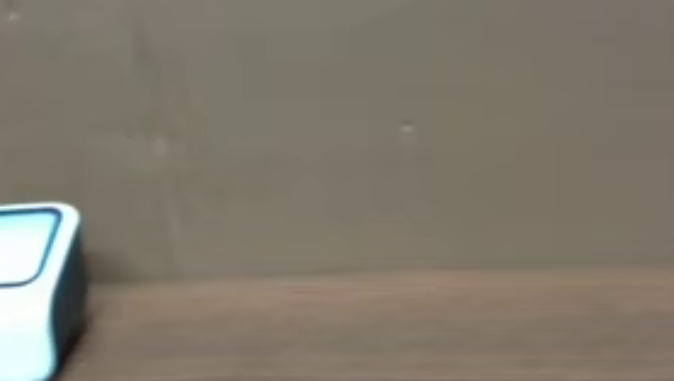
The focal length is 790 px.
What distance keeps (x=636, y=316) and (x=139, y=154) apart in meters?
0.393

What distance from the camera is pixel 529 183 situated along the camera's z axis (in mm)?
625

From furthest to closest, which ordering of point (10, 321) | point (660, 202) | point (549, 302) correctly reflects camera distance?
point (660, 202)
point (549, 302)
point (10, 321)

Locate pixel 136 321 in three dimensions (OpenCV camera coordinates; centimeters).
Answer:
(-15.4, 10.1, 58.8)

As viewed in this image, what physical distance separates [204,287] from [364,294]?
134 mm

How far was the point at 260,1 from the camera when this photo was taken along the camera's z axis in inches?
23.39

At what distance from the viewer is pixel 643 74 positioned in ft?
1.960

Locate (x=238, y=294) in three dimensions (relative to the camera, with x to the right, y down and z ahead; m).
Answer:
(-0.080, 0.085, 0.627)

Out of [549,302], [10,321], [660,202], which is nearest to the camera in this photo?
[10,321]

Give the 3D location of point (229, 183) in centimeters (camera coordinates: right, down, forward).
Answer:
(-8.8, -0.5, 63.7)

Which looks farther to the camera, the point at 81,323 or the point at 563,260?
the point at 563,260

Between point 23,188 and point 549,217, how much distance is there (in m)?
0.431

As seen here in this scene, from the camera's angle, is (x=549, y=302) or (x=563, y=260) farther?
(x=563, y=260)

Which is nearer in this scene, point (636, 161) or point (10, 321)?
point (10, 321)

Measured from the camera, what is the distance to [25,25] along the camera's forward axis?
607 mm

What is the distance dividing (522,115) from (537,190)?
0.060 metres

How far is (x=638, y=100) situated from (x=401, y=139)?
174 mm

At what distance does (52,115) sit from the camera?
0.628 meters

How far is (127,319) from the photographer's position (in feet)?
1.947

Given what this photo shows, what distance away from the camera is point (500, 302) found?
58.5 cm

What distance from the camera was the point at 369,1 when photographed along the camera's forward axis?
591mm

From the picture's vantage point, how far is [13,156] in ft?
2.096

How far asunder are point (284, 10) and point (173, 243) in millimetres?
211
